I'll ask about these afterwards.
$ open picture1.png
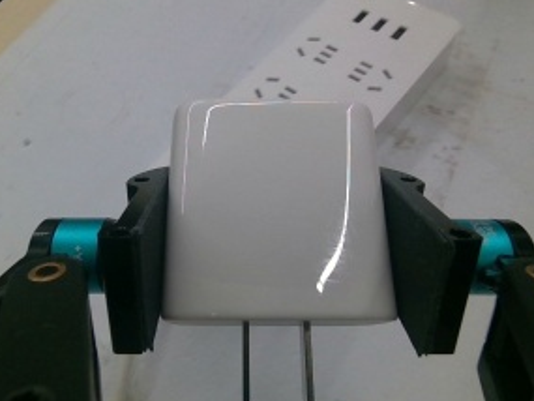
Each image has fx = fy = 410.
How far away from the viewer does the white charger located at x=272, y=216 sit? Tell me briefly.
Looks like 9.1 cm.
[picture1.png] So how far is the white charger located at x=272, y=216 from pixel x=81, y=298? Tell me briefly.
About 4.4 cm, straight-line.
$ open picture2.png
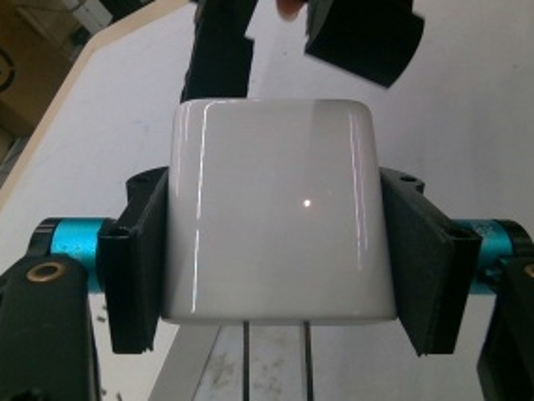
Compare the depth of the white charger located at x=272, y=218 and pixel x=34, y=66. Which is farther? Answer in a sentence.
That would be pixel x=34, y=66.
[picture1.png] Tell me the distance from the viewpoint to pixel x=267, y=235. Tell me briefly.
9.1 cm or so.
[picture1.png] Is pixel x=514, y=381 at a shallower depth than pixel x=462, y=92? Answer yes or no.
yes
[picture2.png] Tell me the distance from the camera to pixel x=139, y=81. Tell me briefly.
Somewhere near 43.8 cm.
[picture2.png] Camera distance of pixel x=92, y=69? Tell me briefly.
Approximately 54.0 cm.
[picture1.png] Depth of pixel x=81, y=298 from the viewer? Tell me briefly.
6.2 cm from the camera.
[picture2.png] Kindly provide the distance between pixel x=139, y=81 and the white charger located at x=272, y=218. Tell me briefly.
About 40.3 cm.
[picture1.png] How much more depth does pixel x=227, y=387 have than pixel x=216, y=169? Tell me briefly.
10.0 cm.
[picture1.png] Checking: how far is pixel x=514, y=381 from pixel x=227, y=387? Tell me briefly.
Straight line: 15.0 cm.
